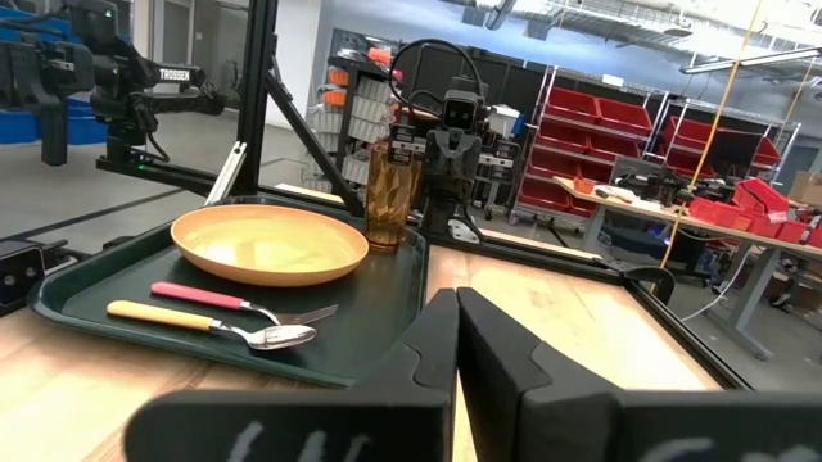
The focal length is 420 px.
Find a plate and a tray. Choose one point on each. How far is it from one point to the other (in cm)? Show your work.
Plate: pixel (269, 244), depth: about 59.2 cm
Tray: pixel (77, 277), depth: about 39.4 cm
Difference in the image plane: about 12.0 cm
Depth difference = 59.2 - 39.4 = 19.8 cm
Total distance = sqrt(difference in the image plane^2 + depth difference^2) = sqrt(12.0^2 + 19.8^2) = 23.2 cm
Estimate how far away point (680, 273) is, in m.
3.45
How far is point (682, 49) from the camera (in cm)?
453.6
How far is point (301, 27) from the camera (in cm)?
492.1
